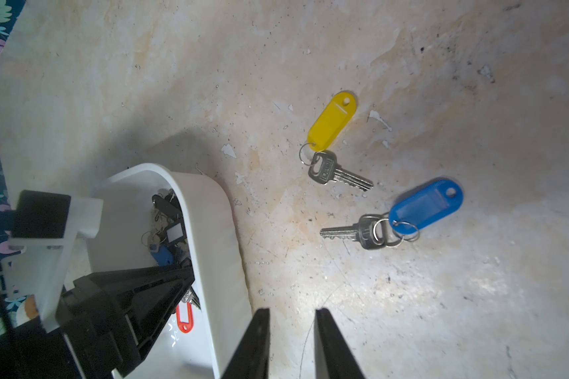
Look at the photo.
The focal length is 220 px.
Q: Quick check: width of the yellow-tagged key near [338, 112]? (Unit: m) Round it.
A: 0.02
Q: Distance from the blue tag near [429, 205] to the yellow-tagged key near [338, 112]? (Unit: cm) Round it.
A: 9
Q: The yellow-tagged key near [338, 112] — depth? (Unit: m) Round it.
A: 0.17
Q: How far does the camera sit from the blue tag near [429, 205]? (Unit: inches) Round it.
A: 6
